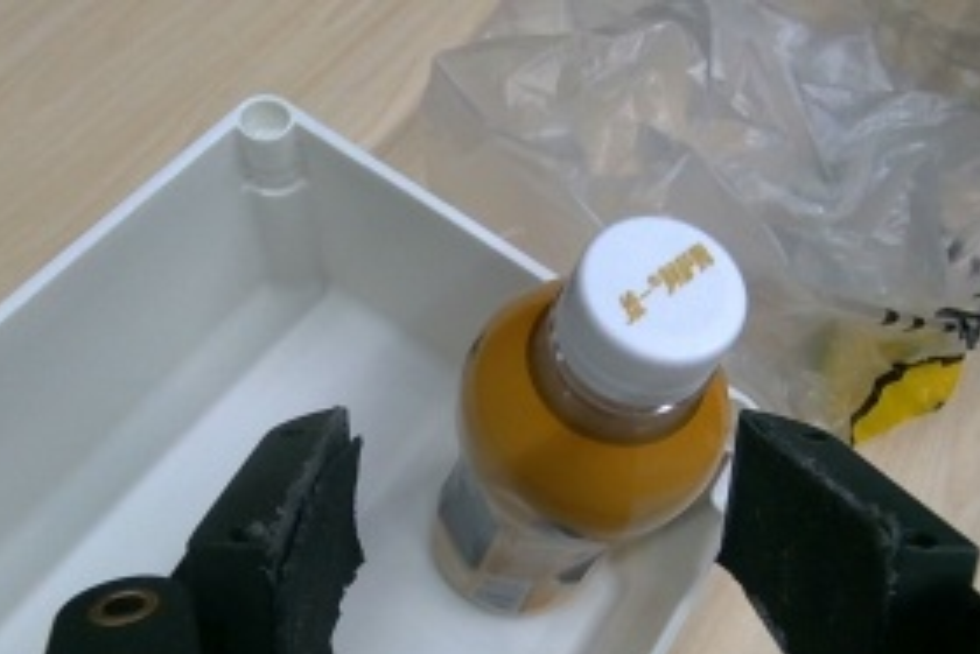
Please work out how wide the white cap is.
1.1 in
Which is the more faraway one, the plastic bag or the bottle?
the plastic bag
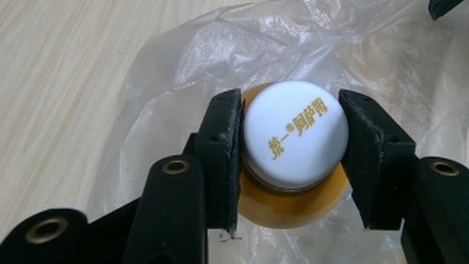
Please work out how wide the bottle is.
1.1 in
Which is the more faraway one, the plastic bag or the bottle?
the plastic bag
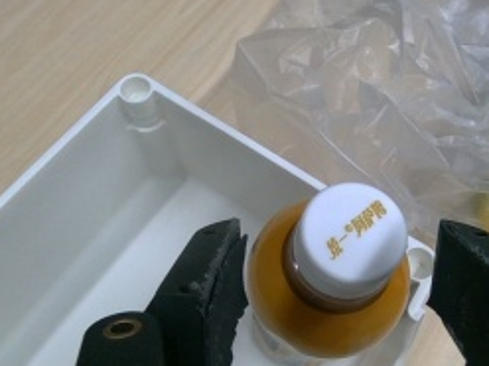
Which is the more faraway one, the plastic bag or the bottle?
the plastic bag
